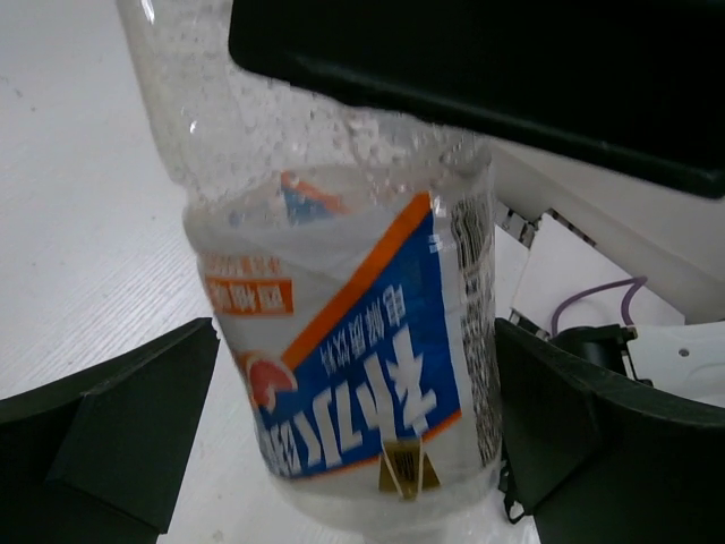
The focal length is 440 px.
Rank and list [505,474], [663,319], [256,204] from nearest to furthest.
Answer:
[256,204] < [505,474] < [663,319]

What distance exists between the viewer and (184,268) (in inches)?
15.94

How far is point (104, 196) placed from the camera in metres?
0.405

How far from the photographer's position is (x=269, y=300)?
9.3 cm

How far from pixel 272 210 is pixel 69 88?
48.1 cm

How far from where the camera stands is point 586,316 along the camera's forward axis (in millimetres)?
577

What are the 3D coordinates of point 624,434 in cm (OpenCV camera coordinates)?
(4.1, 2.5, 6.9)

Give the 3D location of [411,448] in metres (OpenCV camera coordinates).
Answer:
(0.010, 0.038, 0.100)

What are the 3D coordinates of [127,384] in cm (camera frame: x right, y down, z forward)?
(-5.1, 2.3, 9.5)

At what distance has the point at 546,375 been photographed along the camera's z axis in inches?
3.89

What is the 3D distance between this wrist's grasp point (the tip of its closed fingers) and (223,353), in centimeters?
26.9

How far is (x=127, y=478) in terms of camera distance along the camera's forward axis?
95mm

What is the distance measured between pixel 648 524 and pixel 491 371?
0.146 ft

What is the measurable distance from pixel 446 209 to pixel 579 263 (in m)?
0.605

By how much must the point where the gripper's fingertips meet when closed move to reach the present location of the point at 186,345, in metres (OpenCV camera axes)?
(-0.045, 0.003, -0.023)

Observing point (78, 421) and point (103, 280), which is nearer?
point (78, 421)

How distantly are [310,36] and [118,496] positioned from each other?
0.096m

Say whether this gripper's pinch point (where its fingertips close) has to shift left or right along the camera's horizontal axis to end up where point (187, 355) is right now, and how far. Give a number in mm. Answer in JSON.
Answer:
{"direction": "left", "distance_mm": 45}

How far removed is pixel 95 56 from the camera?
468 mm

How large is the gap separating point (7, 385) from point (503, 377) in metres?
0.356

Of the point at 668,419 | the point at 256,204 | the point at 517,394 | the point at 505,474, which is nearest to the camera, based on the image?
the point at 668,419

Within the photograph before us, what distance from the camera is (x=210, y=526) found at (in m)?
0.327

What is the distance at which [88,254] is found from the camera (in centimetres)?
37.8

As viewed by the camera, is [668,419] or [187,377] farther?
[187,377]

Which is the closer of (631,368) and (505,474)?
(631,368)

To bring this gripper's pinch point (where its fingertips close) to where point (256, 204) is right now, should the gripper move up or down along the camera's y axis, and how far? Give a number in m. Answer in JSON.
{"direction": "up", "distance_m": 0.031}

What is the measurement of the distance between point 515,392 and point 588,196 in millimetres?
579
